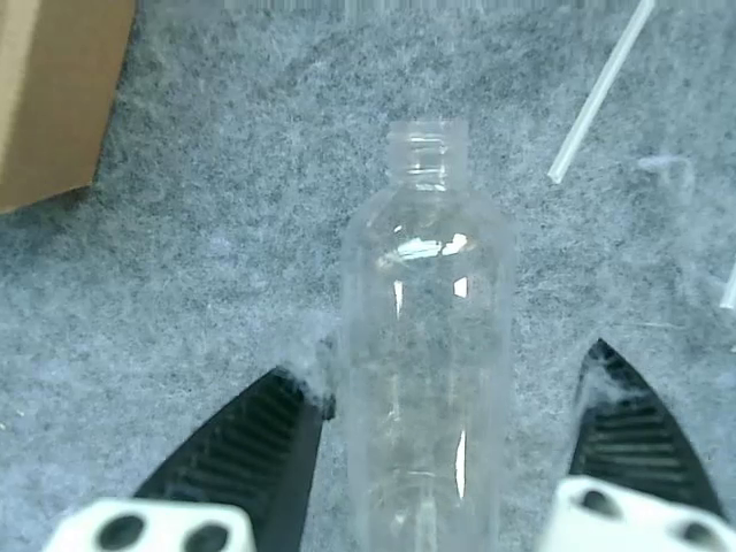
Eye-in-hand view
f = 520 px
Between the spot at pixel (388, 484) and the spot at pixel (465, 112), the one closer to the camera is the spot at pixel (465, 112).
Comparing how far the spot at pixel (235, 60) and the spot at pixel (641, 404) are from the camera, the farther is the spot at pixel (235, 60).
Of the spot at pixel (129, 536) and the spot at pixel (651, 196), the one with the larger depth is the spot at pixel (651, 196).
Relative to the camera, the spot at pixel (274, 175) sits at a depth of 0.14 meters.
The distance from the spot at pixel (641, 404) to the spot at pixel (129, 536) is 0.09 meters.
The distance of the spot at pixel (651, 196) from the spot at pixel (465, 112) is about 0.05 meters.
